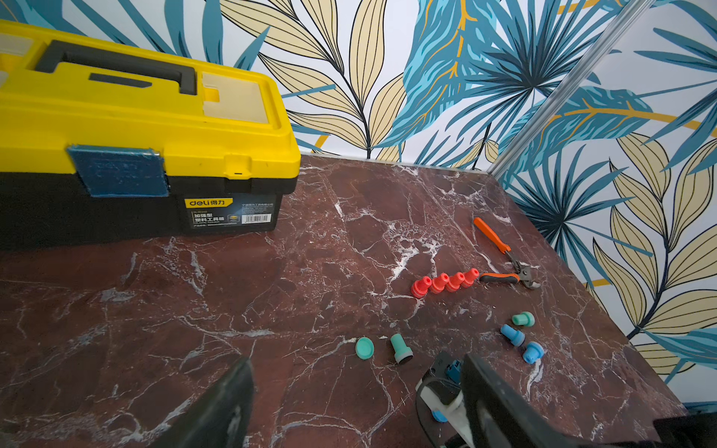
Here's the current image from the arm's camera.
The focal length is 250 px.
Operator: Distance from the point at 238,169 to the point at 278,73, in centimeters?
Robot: 28.4
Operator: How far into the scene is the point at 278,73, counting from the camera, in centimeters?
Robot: 48.5
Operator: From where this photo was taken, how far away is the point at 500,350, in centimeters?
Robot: 45.1
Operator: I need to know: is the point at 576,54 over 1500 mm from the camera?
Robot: no
